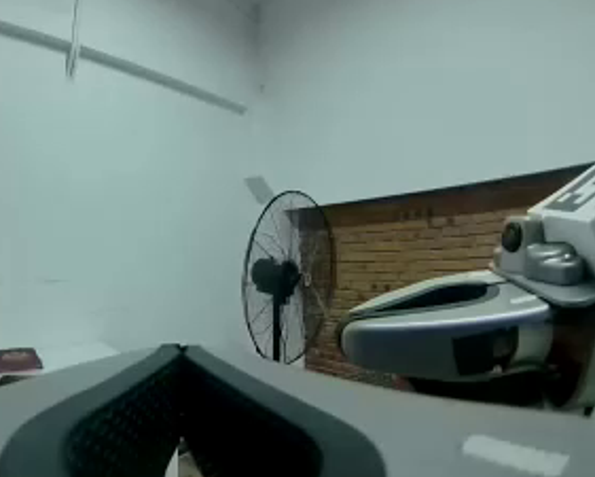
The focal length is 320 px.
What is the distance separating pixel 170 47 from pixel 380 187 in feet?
4.534

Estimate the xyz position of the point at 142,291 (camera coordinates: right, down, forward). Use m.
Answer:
(-0.699, 0.267, 1.370)

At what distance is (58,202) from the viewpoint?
1.022m

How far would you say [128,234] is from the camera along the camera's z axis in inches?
51.47

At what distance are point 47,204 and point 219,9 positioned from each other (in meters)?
1.770

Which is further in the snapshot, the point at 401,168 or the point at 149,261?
the point at 401,168

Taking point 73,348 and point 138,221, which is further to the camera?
point 138,221

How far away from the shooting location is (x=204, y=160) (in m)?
1.739

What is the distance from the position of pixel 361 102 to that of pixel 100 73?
1423 mm

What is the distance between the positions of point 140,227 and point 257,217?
89.3 centimetres

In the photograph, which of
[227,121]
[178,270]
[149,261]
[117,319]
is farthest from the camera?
[227,121]

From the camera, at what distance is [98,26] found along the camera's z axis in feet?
3.601

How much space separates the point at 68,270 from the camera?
1063mm

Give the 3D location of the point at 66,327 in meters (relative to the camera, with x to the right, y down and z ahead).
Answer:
(-0.891, 0.398, 1.048)

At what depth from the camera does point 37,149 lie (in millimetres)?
936

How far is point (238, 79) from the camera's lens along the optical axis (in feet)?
6.396

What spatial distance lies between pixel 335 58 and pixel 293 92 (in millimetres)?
345

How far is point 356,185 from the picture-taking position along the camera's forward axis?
1852mm

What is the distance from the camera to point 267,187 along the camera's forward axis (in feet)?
6.665

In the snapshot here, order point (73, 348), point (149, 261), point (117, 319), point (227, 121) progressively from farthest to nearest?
1. point (227, 121)
2. point (149, 261)
3. point (117, 319)
4. point (73, 348)

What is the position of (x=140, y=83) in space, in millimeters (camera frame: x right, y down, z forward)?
(-758, -800, 1372)

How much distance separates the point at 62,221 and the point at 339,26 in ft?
6.405

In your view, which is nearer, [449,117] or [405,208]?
[449,117]
